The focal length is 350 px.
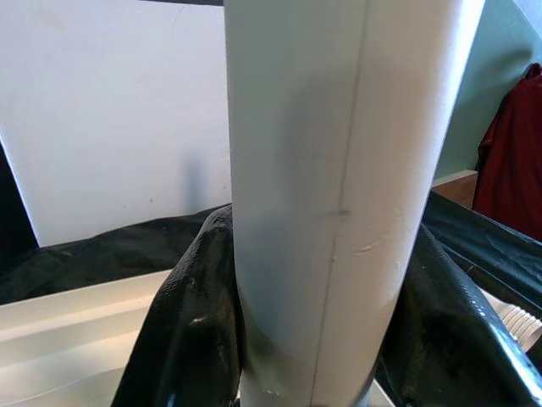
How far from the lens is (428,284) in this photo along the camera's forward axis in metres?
0.06

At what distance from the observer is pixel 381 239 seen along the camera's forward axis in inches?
2.17

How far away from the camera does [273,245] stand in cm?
5.6

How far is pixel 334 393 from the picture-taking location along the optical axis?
0.07 m

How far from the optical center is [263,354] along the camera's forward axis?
0.07 metres

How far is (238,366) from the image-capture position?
0.07 m

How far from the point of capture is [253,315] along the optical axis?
0.06 meters

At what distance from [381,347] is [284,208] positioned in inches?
1.39

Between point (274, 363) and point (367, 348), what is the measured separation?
0.02 metres

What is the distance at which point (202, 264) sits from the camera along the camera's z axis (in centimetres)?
6.4

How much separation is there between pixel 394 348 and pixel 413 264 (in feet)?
0.05

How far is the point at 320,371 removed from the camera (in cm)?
6.3

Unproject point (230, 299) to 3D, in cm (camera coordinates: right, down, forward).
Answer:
(-0.8, 1.7, 6.1)

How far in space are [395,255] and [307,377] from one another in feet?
0.09

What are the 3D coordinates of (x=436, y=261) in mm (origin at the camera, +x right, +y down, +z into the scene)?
(30, 11, 63)

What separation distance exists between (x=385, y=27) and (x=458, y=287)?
0.144 feet

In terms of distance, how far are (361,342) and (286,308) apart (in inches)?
0.61

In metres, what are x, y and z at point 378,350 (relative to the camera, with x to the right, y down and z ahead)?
(0.020, 0.029, 0.066)
